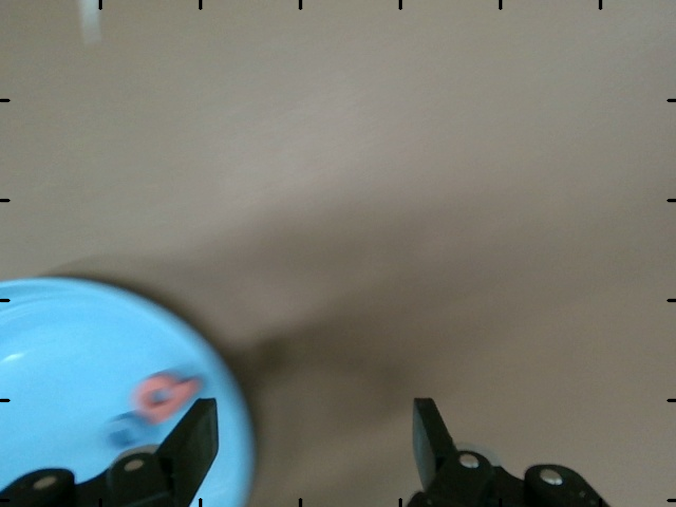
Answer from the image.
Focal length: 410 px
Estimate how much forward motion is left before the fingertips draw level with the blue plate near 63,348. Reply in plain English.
Along where the gripper points, the separation between its tips and the blue plate near 63,348 is 61 mm.

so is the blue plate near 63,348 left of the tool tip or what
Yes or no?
Yes

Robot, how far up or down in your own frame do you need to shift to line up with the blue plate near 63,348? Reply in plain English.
The vertical component of the blue plate near 63,348's offset from the gripper axis, in the wrist image, is 7 mm up.

